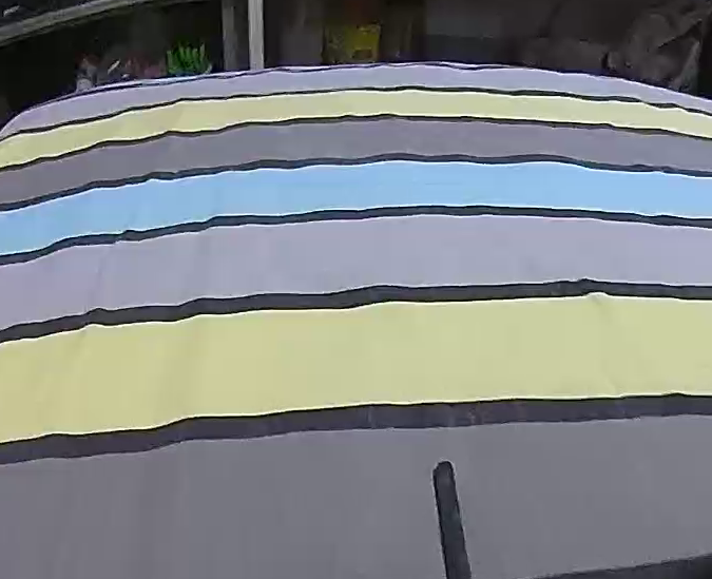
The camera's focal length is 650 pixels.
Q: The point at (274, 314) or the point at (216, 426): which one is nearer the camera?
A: point at (216, 426)
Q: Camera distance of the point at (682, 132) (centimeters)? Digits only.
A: 33.8
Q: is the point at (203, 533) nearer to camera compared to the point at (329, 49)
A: Yes
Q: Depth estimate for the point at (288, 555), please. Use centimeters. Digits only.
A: 13.1
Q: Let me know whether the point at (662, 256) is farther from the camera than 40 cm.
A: No
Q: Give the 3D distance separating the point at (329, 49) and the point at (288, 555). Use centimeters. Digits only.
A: 129.6
